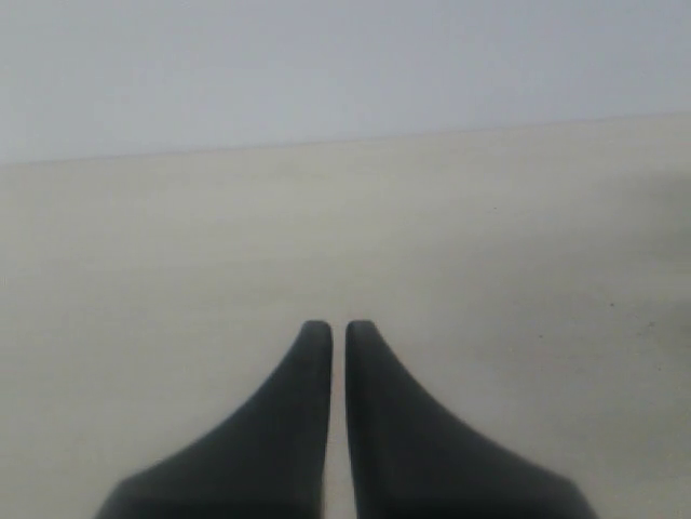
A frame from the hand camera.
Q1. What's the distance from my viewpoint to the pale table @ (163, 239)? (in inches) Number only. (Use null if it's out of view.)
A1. 20.0

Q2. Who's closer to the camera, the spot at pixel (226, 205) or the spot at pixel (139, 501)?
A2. spot at pixel (139, 501)

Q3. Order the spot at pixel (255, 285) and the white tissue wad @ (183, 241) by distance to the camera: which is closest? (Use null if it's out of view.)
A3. null

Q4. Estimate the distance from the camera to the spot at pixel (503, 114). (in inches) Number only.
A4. 25.6

